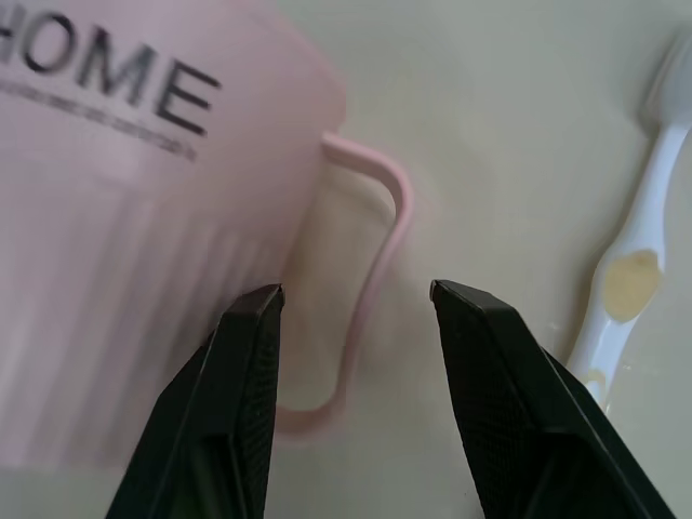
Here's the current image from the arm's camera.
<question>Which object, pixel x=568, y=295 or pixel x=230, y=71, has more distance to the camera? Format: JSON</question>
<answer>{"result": "pixel x=568, y=295"}</answer>
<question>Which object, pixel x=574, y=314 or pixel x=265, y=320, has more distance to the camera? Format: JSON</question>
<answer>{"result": "pixel x=574, y=314"}</answer>
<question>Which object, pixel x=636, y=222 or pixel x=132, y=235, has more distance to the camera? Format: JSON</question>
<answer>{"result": "pixel x=636, y=222"}</answer>
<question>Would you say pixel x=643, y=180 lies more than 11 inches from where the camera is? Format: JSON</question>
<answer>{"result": false}</answer>
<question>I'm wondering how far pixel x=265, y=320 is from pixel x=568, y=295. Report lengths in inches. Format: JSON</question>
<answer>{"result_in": 4}</answer>
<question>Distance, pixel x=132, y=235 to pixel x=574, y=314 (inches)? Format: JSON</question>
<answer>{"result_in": 5}</answer>
